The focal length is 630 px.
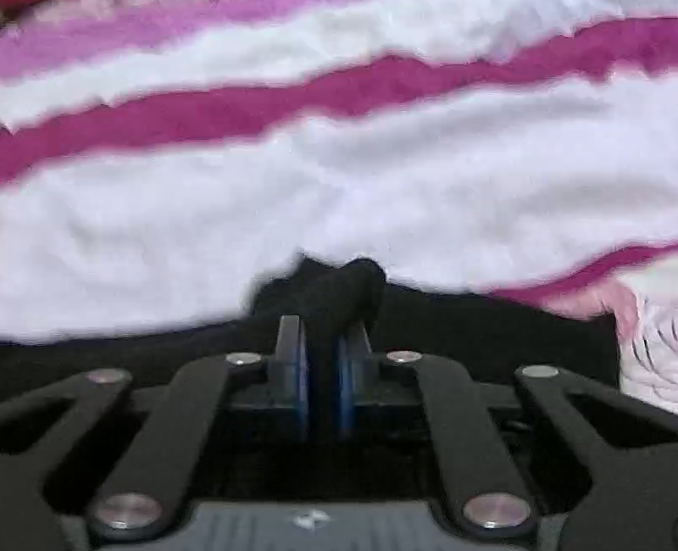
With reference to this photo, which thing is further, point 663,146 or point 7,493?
point 663,146

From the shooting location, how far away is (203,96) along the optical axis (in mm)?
540

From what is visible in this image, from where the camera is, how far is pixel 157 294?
0.30 metres

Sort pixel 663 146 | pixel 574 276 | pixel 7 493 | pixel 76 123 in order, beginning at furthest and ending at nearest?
pixel 76 123
pixel 663 146
pixel 574 276
pixel 7 493

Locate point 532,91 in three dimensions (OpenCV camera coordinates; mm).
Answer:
(123, -113, 373)

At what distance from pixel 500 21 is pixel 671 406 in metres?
0.47

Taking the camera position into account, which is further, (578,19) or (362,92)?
(578,19)

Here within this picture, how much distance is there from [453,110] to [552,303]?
0.533 ft

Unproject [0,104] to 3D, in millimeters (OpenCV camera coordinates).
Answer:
(-453, -216, 733)

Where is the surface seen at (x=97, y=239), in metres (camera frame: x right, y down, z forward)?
(-0.137, -0.018, 0.340)

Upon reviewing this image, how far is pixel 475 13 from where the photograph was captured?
1.891 ft

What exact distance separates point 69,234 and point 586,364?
0.940 ft

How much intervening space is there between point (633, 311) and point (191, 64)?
1.796 ft

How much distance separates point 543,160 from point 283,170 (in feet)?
0.48

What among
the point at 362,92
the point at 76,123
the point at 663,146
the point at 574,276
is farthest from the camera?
the point at 76,123

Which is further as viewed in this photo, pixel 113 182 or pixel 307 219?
pixel 113 182

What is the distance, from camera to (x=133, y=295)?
300 mm

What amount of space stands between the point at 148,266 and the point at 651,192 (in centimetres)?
25.5

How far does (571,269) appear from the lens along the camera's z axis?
261mm

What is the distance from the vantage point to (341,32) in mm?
623

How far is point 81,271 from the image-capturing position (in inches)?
12.59

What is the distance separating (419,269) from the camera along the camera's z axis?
28.6 centimetres

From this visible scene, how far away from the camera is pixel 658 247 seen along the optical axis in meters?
0.25
